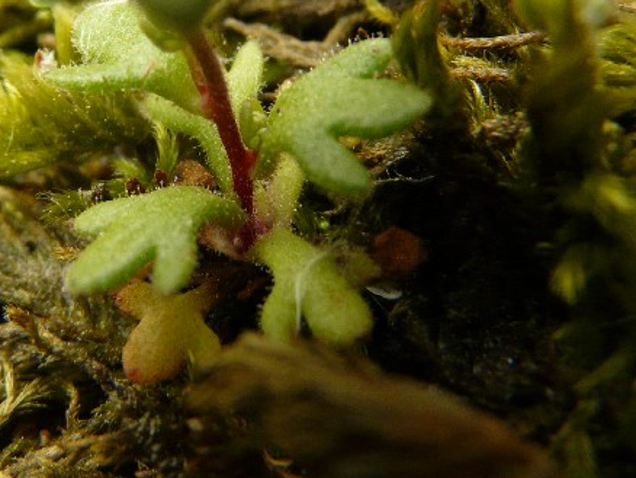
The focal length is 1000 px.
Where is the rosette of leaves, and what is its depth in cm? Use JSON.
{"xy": [221, 215], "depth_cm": 5.2}
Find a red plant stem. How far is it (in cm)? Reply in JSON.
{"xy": [225, 125], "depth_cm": 5.1}
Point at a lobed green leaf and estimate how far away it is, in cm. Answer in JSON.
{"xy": [147, 237], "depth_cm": 4.8}
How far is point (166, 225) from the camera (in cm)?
4.9
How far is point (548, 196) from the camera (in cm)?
4.9
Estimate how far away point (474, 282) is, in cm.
5.2
